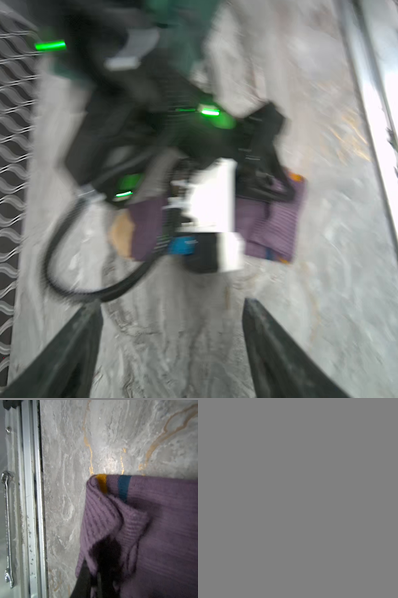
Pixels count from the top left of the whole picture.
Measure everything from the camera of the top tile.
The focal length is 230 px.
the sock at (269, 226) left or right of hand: right
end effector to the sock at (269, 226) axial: 153 mm
